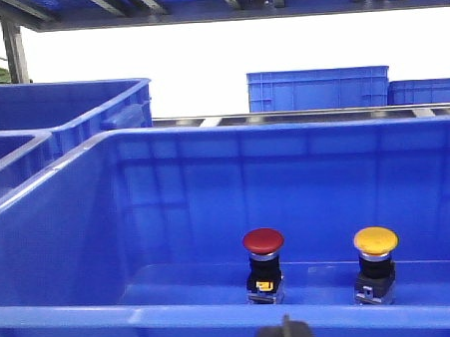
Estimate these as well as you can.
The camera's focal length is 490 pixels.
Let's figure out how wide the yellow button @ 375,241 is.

3.9 centimeters

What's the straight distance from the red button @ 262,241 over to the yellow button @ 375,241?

10.2 centimeters

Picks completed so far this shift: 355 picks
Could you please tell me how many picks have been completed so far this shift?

So far this shift, 355 picks have been completed.

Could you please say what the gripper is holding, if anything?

Nothing that can be seen.

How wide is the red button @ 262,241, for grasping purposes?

3.8 centimeters

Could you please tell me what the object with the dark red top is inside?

A blue bin.

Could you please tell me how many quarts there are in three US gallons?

There are 12 quarts in three US gallons.

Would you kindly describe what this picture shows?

Two push buttons, one with a red top and one with a yellow-orange top, stand in an open blue bin, with more blue bins around and behind it.

